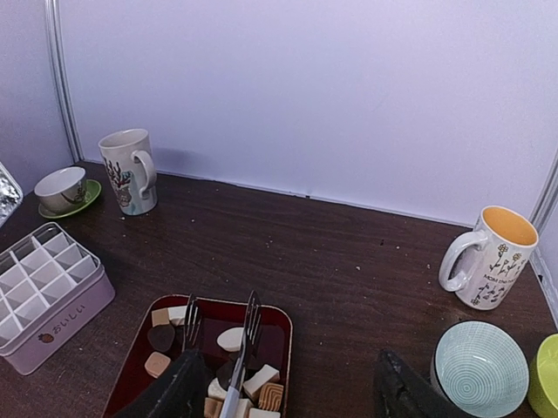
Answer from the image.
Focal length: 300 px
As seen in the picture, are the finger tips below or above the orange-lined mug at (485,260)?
In the picture, the finger tips are below the orange-lined mug at (485,260).
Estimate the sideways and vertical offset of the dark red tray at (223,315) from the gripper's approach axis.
In the end effector's frame, pointing the fingers straight at the dark red tray at (223,315) calls for a shift of 7.1 centimeters left and 15.8 centimeters down.
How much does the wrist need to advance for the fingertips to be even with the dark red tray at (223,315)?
18.2 centimeters.
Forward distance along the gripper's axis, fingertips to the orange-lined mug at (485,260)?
18.1 centimeters more.
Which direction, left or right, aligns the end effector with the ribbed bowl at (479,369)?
Right, no doubt.
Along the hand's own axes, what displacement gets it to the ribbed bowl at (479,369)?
In the end effector's own frame, reaching the ribbed bowl at (479,369) takes a move of 21.0 centimeters right, 16.8 centimeters down and 8.4 centimeters forward.
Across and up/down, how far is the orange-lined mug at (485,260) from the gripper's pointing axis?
The alignment correction needed for the orange-lined mug at (485,260) in gripper coordinates is 23.9 centimeters right and 9.0 centimeters down.
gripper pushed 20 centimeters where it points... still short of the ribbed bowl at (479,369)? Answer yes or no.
no
